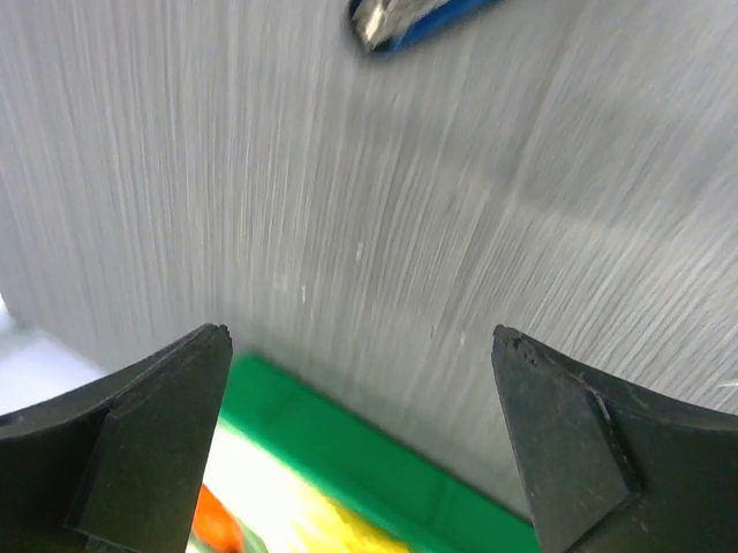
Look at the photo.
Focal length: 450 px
camera depth of pixel x=560, y=446: 9.8 centimeters
camera depth of pixel x=309, y=380: 32.3 centimeters
camera depth of pixel x=344, y=533: 24.9 centimeters
camera depth of pixel x=680, y=525: 6.5 centimeters
camera depth of pixel x=607, y=230: 18.5 centimeters
camera depth of pixel x=678, y=533: 6.6 centimeters
viewer distance to pixel x=503, y=58: 17.3 centimeters
